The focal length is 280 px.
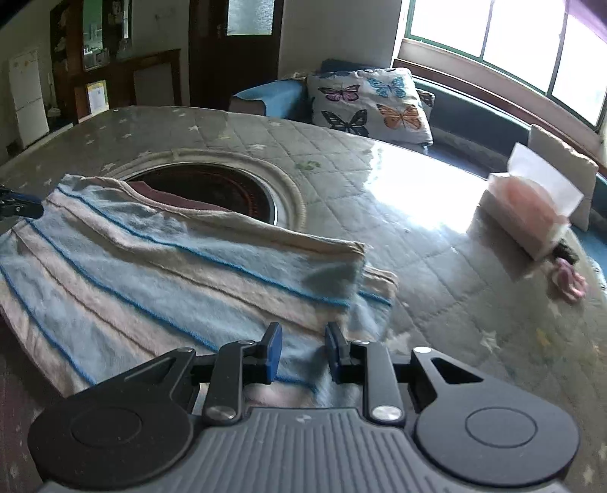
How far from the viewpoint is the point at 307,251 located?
22.3 centimetres

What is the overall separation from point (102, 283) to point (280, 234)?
0.519 feet

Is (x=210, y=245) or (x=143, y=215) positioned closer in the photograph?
(x=210, y=245)

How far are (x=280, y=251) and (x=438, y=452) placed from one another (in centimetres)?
19.4

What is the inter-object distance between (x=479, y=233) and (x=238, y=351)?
0.32 metres

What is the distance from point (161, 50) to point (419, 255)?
2802 mm

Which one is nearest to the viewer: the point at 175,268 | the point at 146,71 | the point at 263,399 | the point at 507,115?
the point at 263,399

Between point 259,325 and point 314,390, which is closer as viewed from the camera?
point 314,390

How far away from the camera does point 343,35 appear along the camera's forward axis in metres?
1.39

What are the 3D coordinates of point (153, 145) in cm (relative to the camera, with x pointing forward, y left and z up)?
(38.9, 24.7, 19.4)

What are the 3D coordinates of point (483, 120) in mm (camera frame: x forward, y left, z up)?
(1263, -1065, 847)

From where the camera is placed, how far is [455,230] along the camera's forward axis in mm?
291

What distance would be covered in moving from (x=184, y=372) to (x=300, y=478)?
4.8cm

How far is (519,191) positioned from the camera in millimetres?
282

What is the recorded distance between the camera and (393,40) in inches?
51.62

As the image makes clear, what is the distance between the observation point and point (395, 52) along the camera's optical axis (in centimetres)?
143.0

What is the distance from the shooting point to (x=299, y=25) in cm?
141.7

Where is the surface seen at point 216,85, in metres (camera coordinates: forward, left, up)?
(2.039, 0.766, 1.552)

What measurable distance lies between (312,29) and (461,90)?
112.6 cm

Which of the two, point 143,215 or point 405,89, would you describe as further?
point 405,89

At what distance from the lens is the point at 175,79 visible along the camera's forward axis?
6.374 feet

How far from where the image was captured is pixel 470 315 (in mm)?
208

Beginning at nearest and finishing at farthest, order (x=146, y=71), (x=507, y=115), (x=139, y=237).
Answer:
(x=139, y=237) < (x=507, y=115) < (x=146, y=71)
